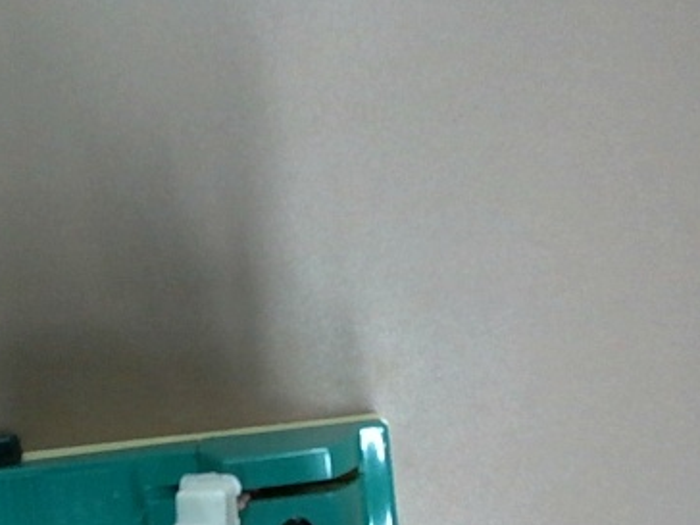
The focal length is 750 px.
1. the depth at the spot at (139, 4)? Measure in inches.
9.1 inches.
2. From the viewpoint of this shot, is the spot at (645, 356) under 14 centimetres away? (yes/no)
No.
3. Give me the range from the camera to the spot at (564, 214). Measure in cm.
24.1 centimetres.
